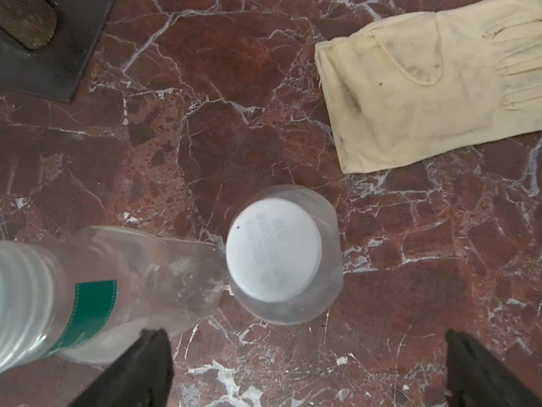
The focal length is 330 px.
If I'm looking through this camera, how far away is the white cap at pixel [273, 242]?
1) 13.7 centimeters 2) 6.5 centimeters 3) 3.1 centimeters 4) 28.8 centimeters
1)
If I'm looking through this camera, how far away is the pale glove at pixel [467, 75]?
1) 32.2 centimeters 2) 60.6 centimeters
1)
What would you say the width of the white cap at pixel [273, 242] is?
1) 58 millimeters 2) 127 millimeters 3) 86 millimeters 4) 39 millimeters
4)
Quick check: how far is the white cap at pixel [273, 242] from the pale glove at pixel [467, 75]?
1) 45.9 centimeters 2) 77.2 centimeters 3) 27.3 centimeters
3)
